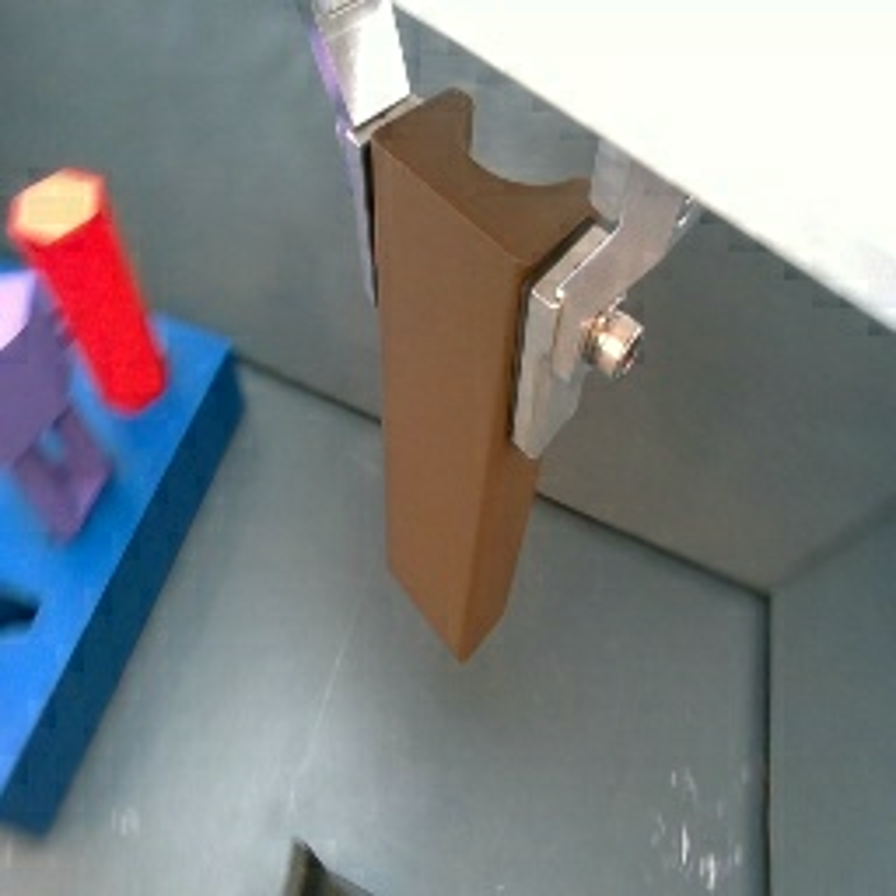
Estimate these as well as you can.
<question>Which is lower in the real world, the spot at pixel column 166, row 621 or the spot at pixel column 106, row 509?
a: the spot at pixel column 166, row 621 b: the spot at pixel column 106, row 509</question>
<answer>a</answer>
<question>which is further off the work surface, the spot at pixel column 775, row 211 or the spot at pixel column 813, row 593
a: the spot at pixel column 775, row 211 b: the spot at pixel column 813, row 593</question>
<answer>a</answer>
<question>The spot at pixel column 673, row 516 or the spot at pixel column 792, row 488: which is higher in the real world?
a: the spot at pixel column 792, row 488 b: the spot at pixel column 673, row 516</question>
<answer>a</answer>
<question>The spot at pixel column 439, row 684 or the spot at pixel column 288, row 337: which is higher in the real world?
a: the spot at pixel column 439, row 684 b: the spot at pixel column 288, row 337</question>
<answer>b</answer>
